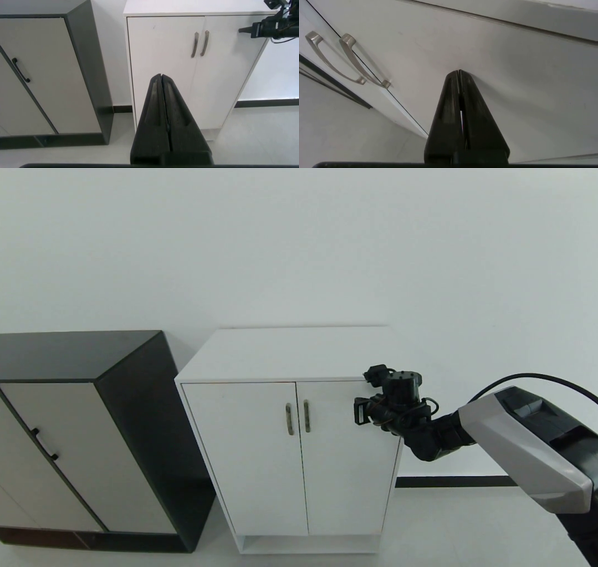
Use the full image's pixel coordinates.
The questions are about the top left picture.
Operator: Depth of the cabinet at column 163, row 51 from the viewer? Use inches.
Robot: 21.8 in
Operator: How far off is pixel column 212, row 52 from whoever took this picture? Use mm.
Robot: 565 mm
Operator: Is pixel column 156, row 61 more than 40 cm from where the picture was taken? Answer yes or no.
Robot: yes
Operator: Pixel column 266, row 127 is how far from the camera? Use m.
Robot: 1.051 m
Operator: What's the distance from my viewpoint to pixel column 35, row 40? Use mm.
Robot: 519 mm
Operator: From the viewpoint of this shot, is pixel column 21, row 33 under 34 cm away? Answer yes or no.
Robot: no
